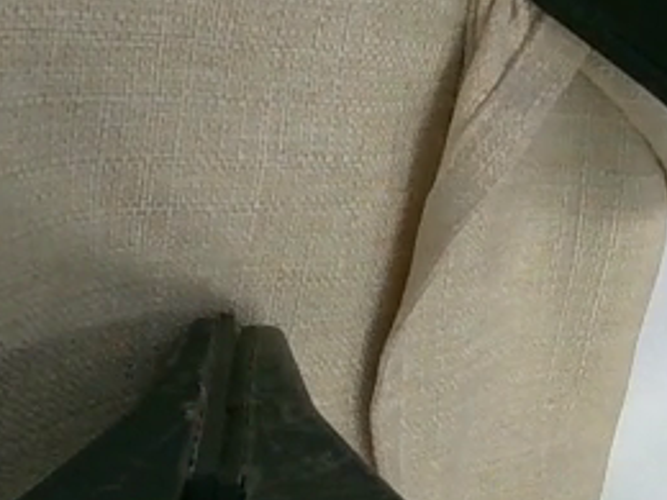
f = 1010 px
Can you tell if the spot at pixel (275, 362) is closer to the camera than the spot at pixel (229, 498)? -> No
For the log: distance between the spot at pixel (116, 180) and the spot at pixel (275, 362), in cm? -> 3.2
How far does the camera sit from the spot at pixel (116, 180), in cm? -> 12.9
